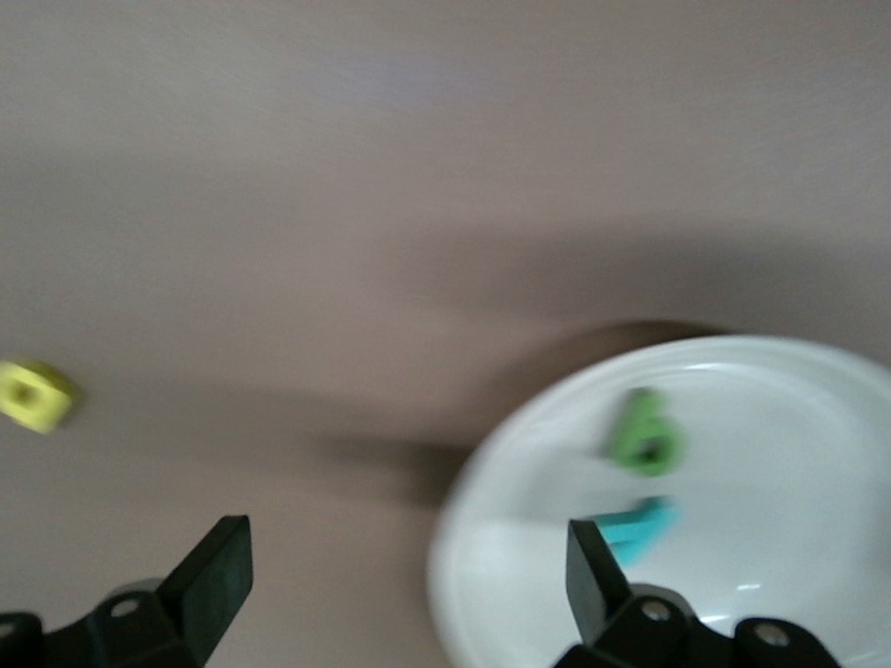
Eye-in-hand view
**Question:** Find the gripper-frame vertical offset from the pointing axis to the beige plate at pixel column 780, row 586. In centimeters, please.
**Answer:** 5.3 centimeters down.

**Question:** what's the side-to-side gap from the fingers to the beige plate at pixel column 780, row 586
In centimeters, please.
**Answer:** 15.1 centimeters right.

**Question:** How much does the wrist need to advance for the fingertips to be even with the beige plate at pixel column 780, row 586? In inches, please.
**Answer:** 2.1 inches.

